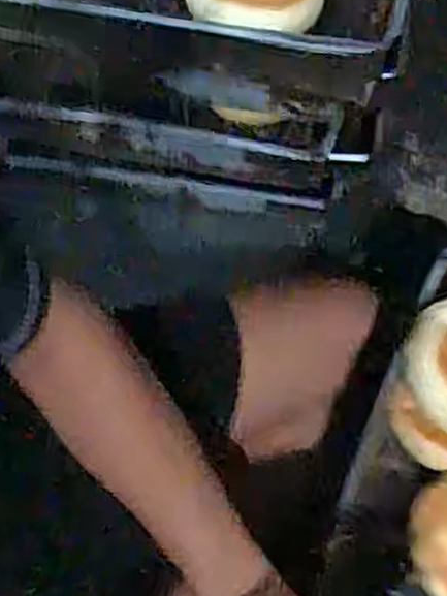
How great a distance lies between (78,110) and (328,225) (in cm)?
30.9

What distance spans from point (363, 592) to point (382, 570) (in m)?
0.021

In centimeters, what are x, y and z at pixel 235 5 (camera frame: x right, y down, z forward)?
(0.9, -20.2, 55.4)

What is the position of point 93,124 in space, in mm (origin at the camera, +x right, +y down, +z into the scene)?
(-117, -157, 731)

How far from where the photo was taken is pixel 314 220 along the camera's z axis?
2.878 ft

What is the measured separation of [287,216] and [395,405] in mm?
297

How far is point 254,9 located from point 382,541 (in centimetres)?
39.9

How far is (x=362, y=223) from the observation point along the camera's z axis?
2.906 feet

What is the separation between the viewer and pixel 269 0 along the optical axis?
54.5cm

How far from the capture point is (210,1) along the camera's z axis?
55.8cm

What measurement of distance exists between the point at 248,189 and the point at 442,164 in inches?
8.27

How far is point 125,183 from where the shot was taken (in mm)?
851

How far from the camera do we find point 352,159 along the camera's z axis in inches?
30.67

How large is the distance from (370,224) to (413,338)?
290mm

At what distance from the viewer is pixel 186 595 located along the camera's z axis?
2.027 feet

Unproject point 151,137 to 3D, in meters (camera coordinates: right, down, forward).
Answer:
(-0.066, -0.146, 0.740)

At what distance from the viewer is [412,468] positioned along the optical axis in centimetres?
64.7

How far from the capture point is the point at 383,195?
868 millimetres
